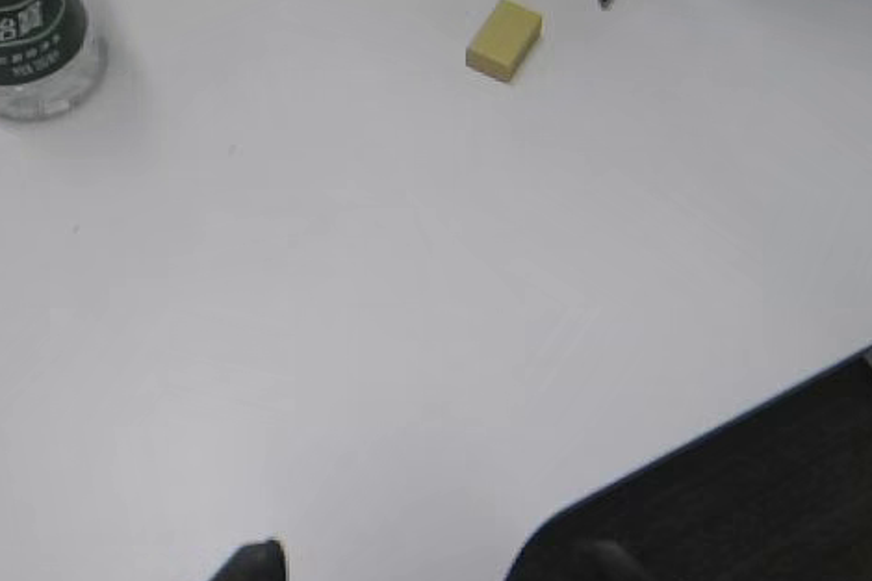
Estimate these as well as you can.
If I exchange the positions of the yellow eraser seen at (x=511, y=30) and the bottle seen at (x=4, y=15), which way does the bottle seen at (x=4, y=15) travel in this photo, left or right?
right
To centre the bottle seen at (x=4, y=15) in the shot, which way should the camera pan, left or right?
left
